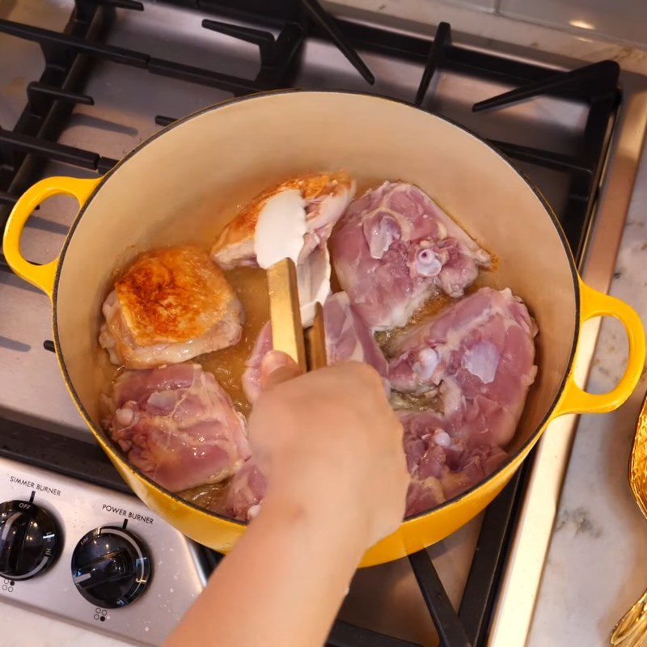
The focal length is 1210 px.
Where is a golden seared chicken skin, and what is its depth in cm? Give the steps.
Location: (170, 309)
Endpoints: (99, 336), (231, 288)
Apparent size = sqrt((231 - 99)**2 + (336 - 288)**2) = 140 px
Actual size ~ 9.4 cm
Distance = focal length * actual size / apparent size = 1210 * 9.4 / 140 = 81.2 cm
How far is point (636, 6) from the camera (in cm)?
83.1
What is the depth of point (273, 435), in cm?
56.3
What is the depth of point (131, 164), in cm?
77.0
